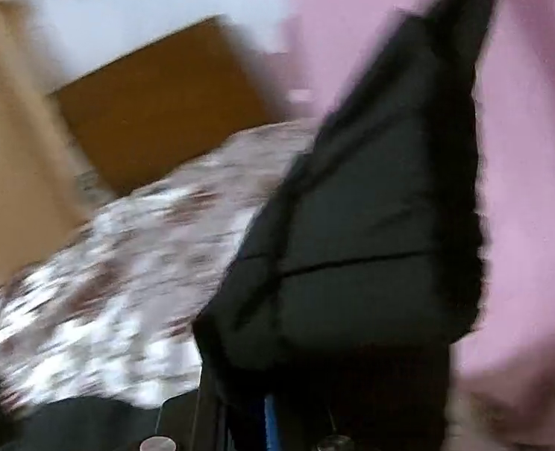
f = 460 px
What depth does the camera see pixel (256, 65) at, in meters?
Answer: 1.670
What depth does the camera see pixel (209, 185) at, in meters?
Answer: 1.368
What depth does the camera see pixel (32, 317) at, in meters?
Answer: 0.904
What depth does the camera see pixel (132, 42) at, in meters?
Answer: 1.578
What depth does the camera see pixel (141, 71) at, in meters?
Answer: 1.554
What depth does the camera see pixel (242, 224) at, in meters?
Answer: 0.909
